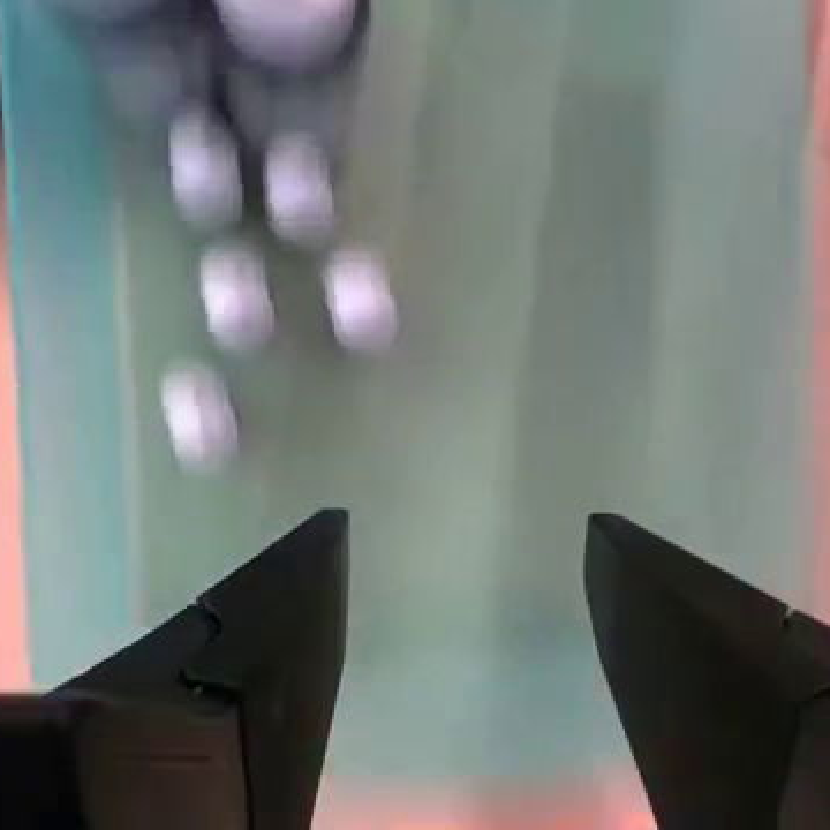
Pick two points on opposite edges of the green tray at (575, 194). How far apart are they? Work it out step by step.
Real size: about 25.0 cm
Edge pixels: (21, 393), (808, 393)
Size in the image = 808 - 21 = 787 px
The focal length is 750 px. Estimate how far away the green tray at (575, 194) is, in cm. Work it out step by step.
Depth = focal length * real size / size in the image = 750 * 25.0 / 787 = 23.8 cm
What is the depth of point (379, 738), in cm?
23.7
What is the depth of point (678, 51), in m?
0.24
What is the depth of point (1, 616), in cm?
22.3
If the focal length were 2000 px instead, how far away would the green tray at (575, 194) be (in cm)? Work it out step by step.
Depth = focal length * real size / size in the image = 2000 * 25.0 / 787 = 63.5 cm
